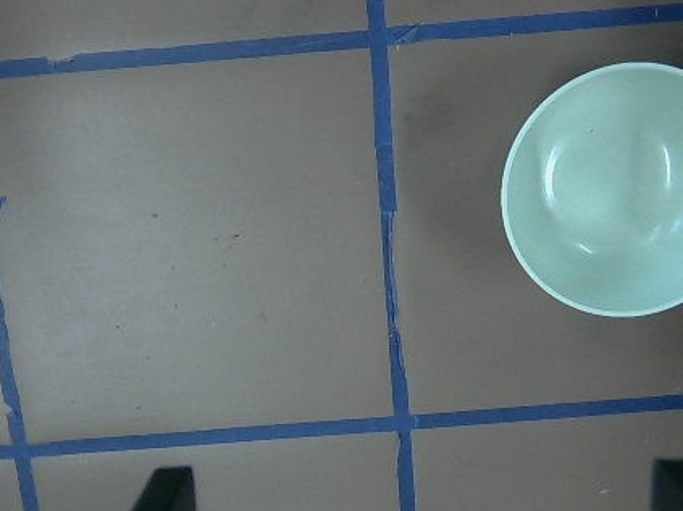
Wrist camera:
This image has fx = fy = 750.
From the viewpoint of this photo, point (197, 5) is 423 mm away.
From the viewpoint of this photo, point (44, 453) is 499 mm away.
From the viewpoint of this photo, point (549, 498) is 496 mm away.
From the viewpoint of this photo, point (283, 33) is 426 mm away.
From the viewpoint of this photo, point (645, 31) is 420 mm away.
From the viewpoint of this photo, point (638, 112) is 417 mm away.
